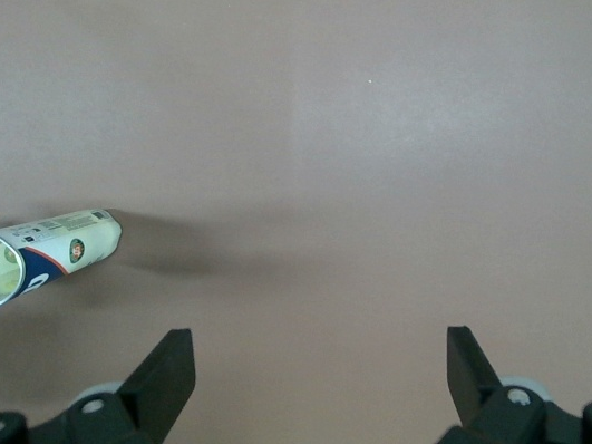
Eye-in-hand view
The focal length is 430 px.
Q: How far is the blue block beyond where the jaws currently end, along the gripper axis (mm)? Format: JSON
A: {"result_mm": null}
Q: Along the line the hand is pointing, how far ahead of the fingertips does the can lie (mm)? Format: JSON
A: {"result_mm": 302}
